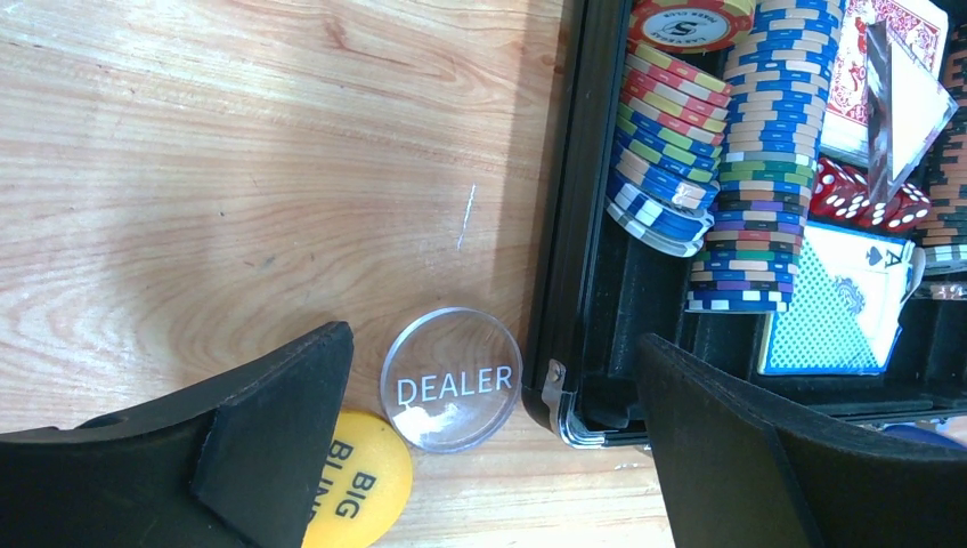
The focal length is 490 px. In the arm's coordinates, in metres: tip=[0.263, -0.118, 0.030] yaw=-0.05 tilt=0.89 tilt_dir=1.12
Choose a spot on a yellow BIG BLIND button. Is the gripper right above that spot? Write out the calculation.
Yellow BIG BLIND button: at (367, 473)
Where the gripper would land: (462, 328)
Error right in the picture ≈ -0.032 m
Error up in the picture ≈ -0.045 m
Picture right, in the arm's axes = (cos(yaw), sin(yaw)) = (cos(-0.05), sin(-0.05)) = (0.999, -0.050)
Picture up, in the arm's axes = (-sin(yaw), cos(yaw)) = (0.050, 0.999)
Move = error right × picture right + error up × picture up = -0.032 × (0.999, -0.050) + (-0.045) × (0.050, 0.999) = (-0.034, -0.043) m
New position = tip + move = (0.263, -0.118) + (-0.034, -0.043) = (0.229, -0.161) m
Distance to move = √((-0.034)² + (-0.043)²) = 0.055 m
Lined up (within 0.02 m)? 0.055 ≥ 0.02, so no
